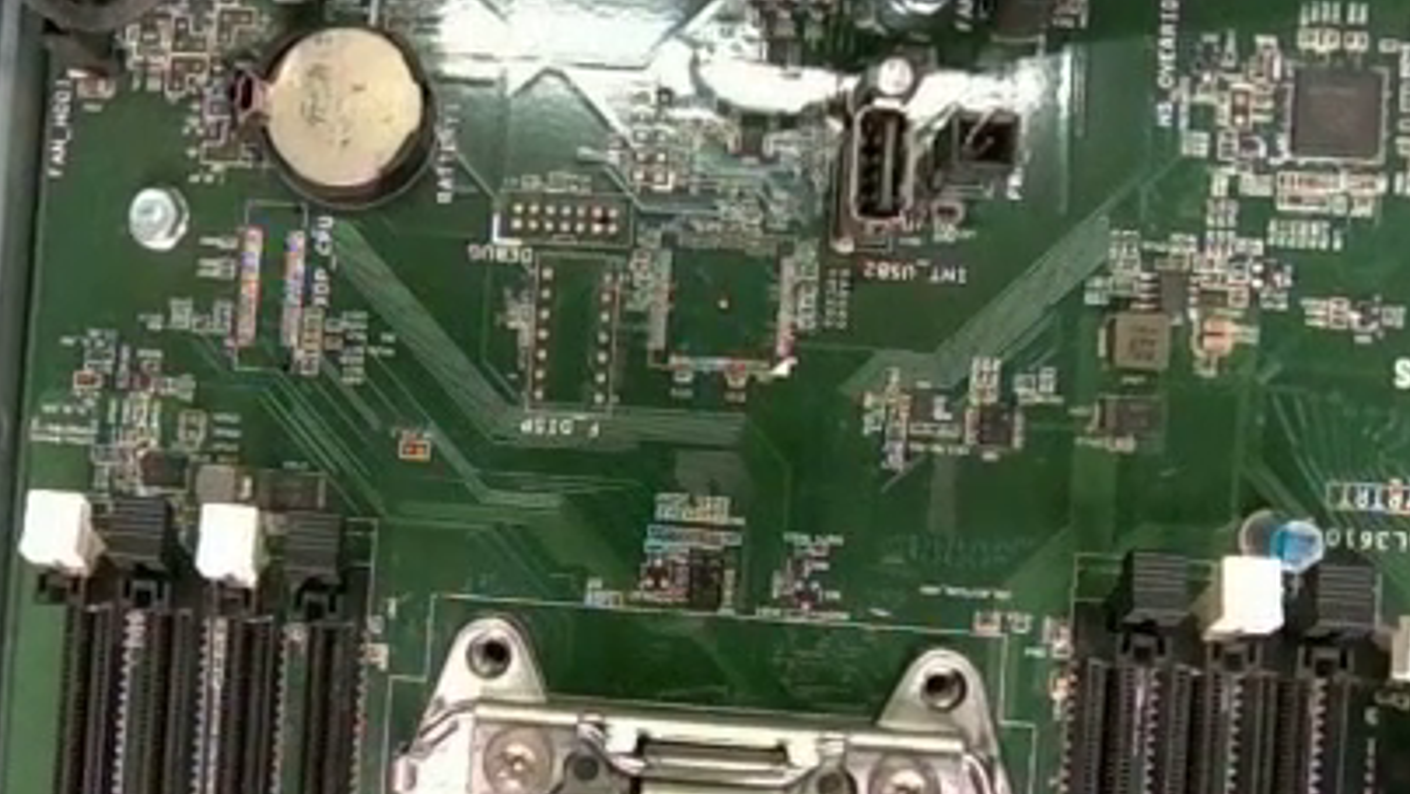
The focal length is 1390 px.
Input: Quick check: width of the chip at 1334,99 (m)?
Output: 0.01 meters
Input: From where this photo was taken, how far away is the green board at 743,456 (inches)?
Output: 7 inches
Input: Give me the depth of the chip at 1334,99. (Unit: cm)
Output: 17 centimeters
